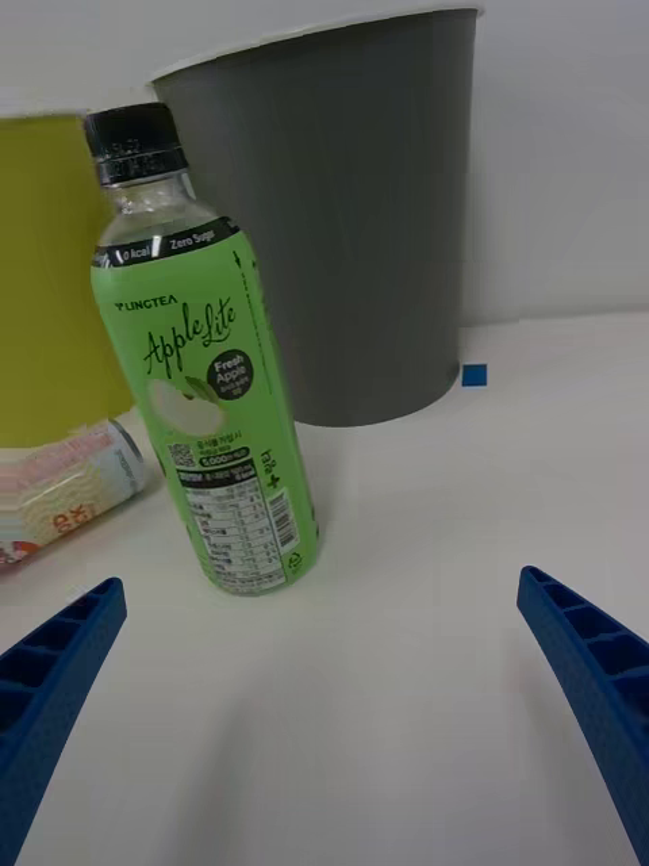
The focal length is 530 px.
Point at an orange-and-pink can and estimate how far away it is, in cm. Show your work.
Position in the image: (61, 491)
Edges: (36, 450), (79, 525)
Span in the image = sqrt((79 - 36)**2 + (525 - 450)**2) = 86 px
Actual span ~ 5.2 cm
Depth = focal length * actual span / span in the image = 530 * 5.2 / 86 = 32.0 cm
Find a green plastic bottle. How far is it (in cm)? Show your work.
Position in the image: (203, 374)
Edges: (134, 106), (249, 593)
Span in the image = sqrt((249 - 134)**2 + (593 - 106)**2) = 500 px
Actual span ~ 20.2 cm
Depth = focal length * actual span / span in the image = 530 * 20.2 / 500 = 21.4 cm
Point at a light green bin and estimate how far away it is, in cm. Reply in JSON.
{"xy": [47, 278], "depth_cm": 38.9}
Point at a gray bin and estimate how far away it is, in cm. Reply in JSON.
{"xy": [346, 217], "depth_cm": 29.4}
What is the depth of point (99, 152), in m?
0.17
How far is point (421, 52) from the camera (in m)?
0.26
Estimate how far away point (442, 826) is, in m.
0.16
